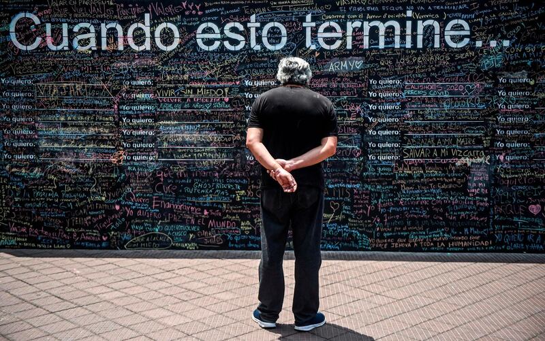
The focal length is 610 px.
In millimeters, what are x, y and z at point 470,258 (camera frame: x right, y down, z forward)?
(2437, 1090, 7523)

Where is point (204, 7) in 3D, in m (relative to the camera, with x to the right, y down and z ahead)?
(-0.87, -2.08, 7.76)

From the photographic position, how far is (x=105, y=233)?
802cm

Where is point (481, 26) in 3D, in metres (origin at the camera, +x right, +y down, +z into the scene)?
(2.59, -1.79, 7.59)

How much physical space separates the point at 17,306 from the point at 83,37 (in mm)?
3647

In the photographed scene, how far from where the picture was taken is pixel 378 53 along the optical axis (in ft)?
25.2

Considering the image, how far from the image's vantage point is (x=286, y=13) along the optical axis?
7691mm

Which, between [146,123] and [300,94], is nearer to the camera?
[300,94]

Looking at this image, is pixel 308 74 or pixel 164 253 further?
pixel 164 253

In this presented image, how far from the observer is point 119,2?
308 inches

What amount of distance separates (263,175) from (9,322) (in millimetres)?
2604

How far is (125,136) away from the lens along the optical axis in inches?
312

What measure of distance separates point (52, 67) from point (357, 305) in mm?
4960

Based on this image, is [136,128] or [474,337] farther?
[136,128]

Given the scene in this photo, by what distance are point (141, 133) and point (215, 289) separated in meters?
2.57

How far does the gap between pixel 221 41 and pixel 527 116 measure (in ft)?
13.0

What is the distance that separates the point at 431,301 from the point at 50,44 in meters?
5.64

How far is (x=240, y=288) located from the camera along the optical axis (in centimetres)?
639

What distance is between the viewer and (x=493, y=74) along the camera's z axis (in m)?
7.64

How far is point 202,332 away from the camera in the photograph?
5.18 meters

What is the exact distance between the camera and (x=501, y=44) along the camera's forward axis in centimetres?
759
